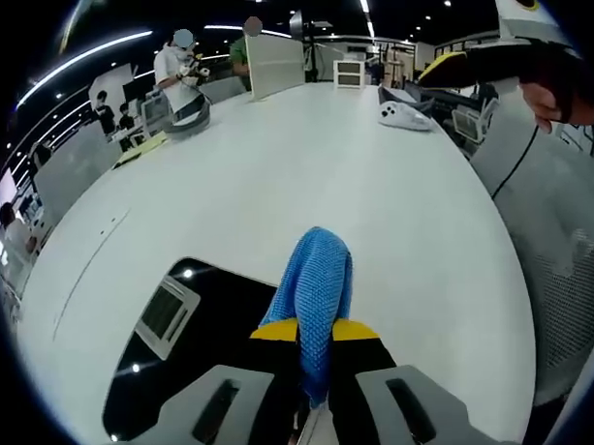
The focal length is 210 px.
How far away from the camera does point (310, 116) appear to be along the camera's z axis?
50.3 centimetres

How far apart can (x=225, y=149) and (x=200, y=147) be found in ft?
0.338

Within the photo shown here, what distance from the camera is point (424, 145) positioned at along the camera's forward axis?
335 mm

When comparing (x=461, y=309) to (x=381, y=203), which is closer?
(x=461, y=309)

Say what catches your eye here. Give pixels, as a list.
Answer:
- mirror [194,351]

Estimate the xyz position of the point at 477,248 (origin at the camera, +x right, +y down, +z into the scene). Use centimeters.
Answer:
(18.9, 2.5, 15.2)

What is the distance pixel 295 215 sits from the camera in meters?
0.214

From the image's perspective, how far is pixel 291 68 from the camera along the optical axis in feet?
3.474

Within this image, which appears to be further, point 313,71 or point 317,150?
point 313,71

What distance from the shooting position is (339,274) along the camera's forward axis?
0.114 meters

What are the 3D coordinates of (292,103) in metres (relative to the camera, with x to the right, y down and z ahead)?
(-0.023, -0.445, 0.676)

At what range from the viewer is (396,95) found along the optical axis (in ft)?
2.863

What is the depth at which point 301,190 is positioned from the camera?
0.809 feet

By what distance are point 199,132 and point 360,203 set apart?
578 mm

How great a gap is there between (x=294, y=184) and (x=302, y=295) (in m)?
0.178

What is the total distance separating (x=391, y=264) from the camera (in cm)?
15.7

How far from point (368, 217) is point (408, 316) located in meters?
0.109
